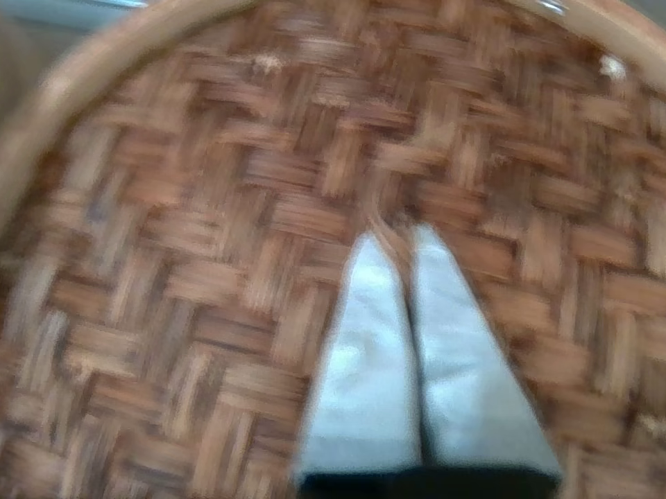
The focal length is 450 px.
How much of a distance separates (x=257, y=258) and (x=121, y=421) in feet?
0.219

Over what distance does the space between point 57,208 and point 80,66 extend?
5.5 cm

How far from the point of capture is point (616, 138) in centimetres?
14.8

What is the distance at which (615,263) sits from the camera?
0.138 m

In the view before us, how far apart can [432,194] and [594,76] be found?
0.074m

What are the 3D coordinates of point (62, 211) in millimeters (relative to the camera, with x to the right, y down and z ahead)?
(-96, -14, 164)

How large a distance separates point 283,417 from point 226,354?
2.7 centimetres

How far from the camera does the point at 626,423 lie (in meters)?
0.129

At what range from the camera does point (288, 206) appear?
153mm

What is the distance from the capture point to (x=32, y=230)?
6.46 inches

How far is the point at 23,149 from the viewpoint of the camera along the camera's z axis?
0.166m

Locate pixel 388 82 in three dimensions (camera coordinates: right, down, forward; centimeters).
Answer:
(2.0, -6.1, 16.1)

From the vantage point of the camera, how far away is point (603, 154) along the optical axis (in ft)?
0.481

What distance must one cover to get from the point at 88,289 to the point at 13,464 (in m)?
0.059

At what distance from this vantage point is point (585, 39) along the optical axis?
6.15 inches

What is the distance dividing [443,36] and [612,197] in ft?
0.273

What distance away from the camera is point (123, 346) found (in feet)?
0.491

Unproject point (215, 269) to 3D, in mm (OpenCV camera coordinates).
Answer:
(-39, 7, 151)
